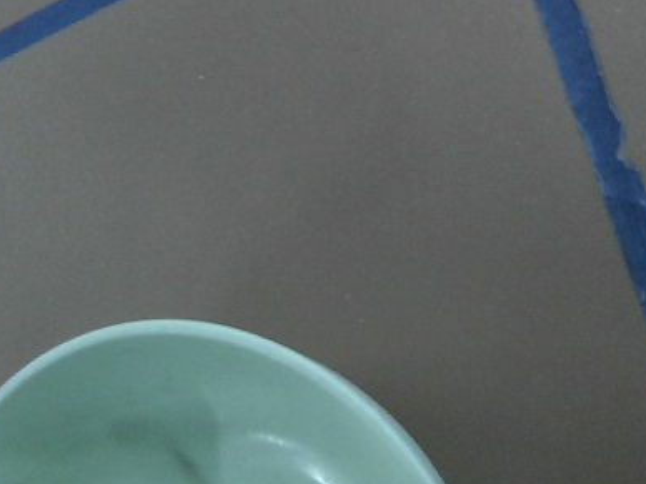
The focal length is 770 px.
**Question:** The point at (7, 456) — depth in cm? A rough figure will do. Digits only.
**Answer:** 19

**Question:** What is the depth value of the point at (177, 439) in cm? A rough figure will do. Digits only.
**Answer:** 20

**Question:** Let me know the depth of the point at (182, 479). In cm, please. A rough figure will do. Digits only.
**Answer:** 21

